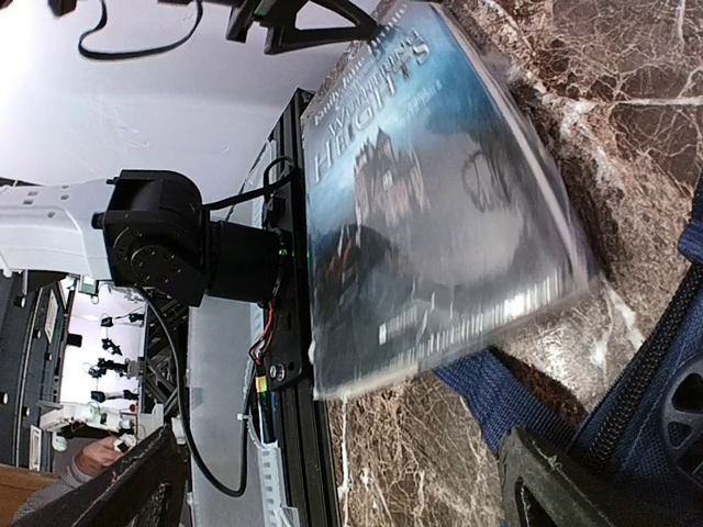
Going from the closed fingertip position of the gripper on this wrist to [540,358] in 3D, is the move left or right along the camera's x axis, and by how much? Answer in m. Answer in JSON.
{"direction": "right", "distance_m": 0.070}

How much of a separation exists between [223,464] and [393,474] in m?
0.324

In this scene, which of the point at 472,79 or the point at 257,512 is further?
the point at 257,512

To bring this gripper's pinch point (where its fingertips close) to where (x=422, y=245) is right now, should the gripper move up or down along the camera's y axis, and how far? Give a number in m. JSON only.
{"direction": "up", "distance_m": 0.060}

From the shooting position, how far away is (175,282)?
0.827 ft

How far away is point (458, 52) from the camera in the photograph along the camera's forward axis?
0.153 meters

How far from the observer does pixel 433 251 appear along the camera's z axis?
0.149 meters

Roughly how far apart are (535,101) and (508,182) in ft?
0.156

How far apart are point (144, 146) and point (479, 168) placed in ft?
1.520

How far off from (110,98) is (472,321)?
46.6 centimetres

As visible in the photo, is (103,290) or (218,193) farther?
(103,290)

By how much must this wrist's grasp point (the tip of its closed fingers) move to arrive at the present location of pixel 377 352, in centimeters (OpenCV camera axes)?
(1.6, -1.1, 7.7)

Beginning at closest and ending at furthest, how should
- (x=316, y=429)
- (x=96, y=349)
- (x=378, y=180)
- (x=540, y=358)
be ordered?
1. (x=540, y=358)
2. (x=378, y=180)
3. (x=316, y=429)
4. (x=96, y=349)

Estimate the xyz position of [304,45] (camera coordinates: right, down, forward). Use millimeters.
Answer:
(-23, -139, 212)

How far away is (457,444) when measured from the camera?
0.459 feet

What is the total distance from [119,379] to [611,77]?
11.459 ft

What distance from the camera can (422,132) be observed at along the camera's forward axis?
16.9 centimetres

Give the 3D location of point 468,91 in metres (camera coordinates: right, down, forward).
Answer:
(0.055, -0.074, 0.144)

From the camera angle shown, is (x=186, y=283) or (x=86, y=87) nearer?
(x=186, y=283)

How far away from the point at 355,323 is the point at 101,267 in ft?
0.599

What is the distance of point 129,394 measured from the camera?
8.981 feet

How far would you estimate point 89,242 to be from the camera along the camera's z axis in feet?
0.705

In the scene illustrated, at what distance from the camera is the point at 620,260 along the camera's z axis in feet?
0.320

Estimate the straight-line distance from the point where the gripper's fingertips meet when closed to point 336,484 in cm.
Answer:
14.1

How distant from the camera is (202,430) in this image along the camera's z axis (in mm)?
523

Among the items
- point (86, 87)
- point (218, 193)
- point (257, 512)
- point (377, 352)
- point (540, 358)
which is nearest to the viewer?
point (540, 358)

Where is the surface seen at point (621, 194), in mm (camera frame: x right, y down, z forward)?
(92, -23, 99)
